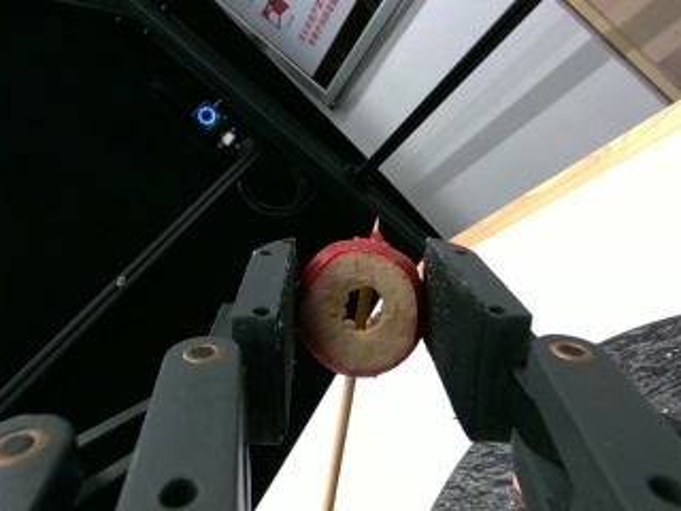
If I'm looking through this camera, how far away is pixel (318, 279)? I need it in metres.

About 0.104 m.

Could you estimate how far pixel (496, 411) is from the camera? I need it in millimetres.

Close to 78 mm.

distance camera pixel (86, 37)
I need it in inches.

Close to 53.8 in.

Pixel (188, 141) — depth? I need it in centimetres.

The camera is 144.6 cm from pixel (188, 141).

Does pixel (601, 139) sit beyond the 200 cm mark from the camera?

No.

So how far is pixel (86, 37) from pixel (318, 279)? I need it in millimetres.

Approximately 1622 mm.

